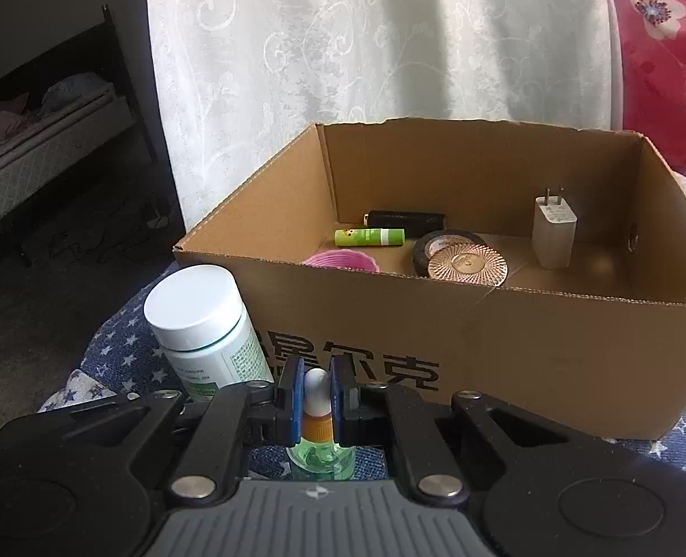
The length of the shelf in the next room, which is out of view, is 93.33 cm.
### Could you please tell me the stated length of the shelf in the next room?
93.33 cm

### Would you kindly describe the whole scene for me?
An open cardboard box with small items inside, including a green tube, a white plug adapter and round patterned objects, sits on a star-patterned cloth. In front of it are a white container with a label and a small bottle positioned between the fingers of a black gripper. A pale curtain hangs behind the box, and a bed is visible in the dim area to the left.

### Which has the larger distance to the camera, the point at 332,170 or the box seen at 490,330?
The point at 332,170

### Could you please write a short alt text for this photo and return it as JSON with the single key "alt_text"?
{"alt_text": "A black gripper at a small bottle with a white top, in front of an open cardboard box holding assorted small items, with a white-lidded container beside it."}

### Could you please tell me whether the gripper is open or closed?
Mostly closed, around a bottle's top

